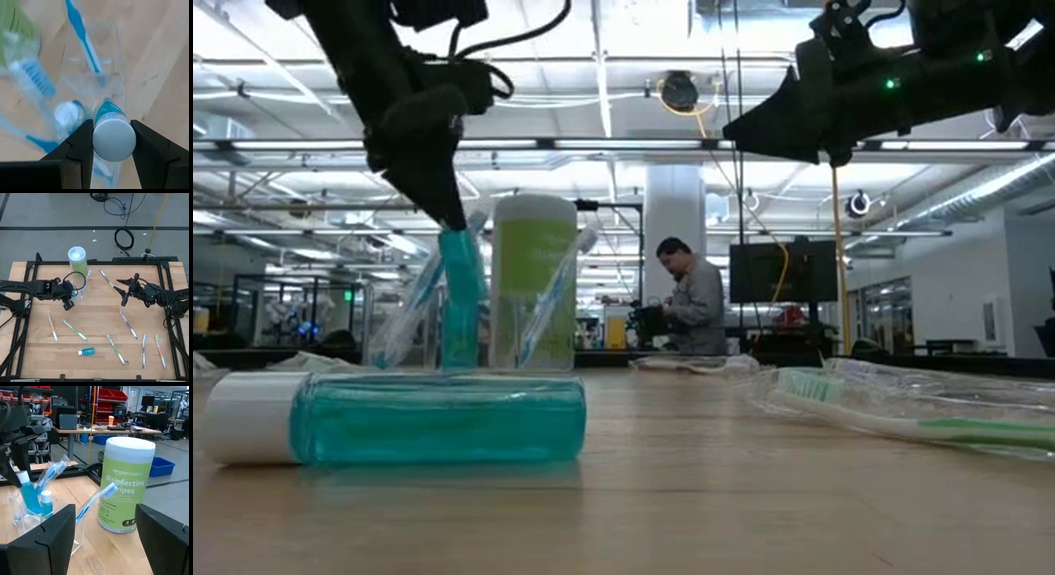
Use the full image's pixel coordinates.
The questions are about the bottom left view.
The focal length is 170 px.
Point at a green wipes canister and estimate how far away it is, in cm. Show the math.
Pixel: (123, 486)
Edge pixels: (100, 481), (145, 488)
Size in pixels = sqrt((145 - 100)^2 + (488 - 481)^2) = 46 px
Physical size ≈ 10.0 cm
Depth = focal length * physical size / size in pixels = 170 * 10.0 / 46 = 37.0 cm
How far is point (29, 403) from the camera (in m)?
1.954
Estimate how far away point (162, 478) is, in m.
2.972
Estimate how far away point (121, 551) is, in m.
0.360
